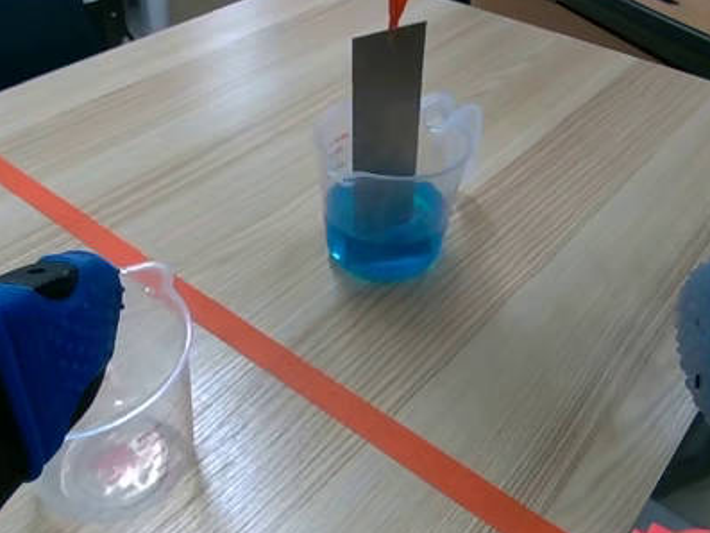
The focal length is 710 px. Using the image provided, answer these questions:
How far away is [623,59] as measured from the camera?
0.725 meters

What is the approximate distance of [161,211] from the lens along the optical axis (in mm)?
492

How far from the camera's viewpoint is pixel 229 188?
520 mm

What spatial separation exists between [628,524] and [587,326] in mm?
132

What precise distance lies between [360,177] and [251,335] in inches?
4.31

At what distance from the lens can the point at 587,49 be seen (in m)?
0.741

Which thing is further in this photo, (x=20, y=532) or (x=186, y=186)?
(x=186, y=186)

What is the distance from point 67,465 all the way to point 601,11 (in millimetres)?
801

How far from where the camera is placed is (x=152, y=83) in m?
0.643

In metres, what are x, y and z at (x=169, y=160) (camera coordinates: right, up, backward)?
(-0.144, 0.082, -0.544)

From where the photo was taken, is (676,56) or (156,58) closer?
(156,58)

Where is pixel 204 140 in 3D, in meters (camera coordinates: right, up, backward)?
(-0.122, 0.102, -0.570)

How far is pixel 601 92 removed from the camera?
665mm

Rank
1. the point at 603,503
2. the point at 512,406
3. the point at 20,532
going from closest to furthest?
the point at 20,532 → the point at 603,503 → the point at 512,406

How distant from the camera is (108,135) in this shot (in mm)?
570

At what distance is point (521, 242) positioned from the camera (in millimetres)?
486

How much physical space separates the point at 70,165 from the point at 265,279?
20.3 centimetres

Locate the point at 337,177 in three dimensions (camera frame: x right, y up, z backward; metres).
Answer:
(-0.010, 0.049, -0.398)

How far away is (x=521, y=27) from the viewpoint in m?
0.776

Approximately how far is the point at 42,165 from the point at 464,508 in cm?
40.3

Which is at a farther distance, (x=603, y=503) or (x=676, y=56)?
(x=676, y=56)

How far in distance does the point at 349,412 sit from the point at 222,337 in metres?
0.089

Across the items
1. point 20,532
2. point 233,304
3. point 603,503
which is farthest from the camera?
point 233,304
